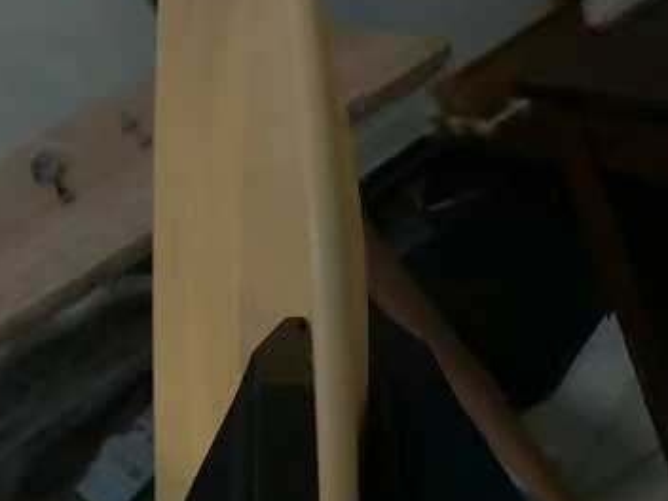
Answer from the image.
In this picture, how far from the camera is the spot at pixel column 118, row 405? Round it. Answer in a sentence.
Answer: I'd say 89 centimeters.
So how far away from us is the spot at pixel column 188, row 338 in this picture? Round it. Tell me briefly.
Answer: Somewhere near 21 centimeters.
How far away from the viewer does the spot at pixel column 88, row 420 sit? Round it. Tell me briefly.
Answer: Roughly 90 centimeters from the viewpoint.
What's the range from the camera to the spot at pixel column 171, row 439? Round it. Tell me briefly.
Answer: Somewhere near 21 centimeters.
